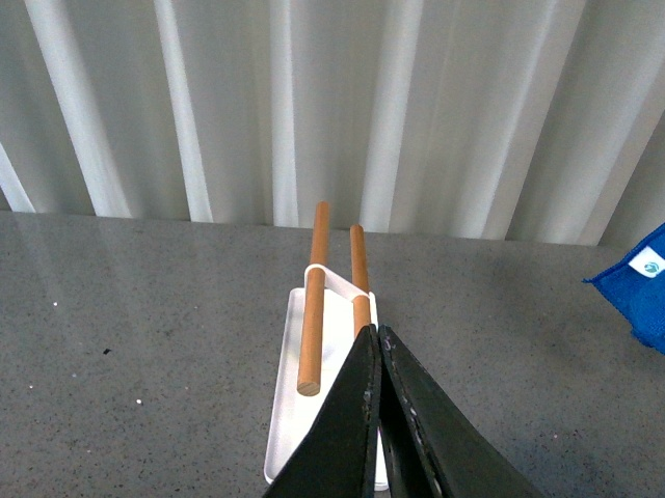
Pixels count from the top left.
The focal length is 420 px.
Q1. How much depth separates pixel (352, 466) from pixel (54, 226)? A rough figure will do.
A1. Around 601 mm, I think.

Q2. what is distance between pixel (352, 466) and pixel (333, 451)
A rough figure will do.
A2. 4 mm or so.

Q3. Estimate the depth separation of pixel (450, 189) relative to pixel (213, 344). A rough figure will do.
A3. Something like 213 mm.

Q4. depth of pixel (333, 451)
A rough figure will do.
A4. Close to 61 mm.

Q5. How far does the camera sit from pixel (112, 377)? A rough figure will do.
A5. About 417 mm.

